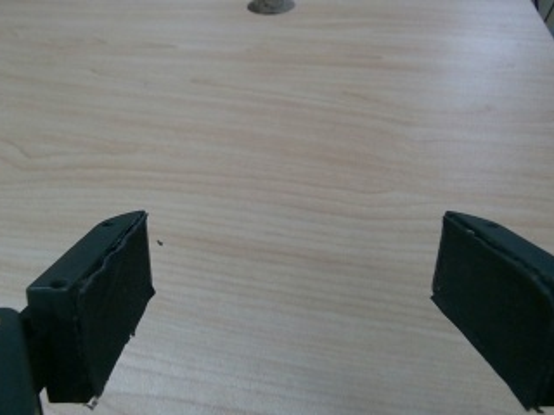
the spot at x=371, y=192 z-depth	20 centimeters.
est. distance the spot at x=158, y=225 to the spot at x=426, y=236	13 centimeters.
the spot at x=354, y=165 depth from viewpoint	22 centimeters.
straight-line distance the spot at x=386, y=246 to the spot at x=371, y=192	4 centimeters.
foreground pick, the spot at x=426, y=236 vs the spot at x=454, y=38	The spot at x=426, y=236.
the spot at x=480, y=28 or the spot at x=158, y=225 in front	The spot at x=158, y=225.
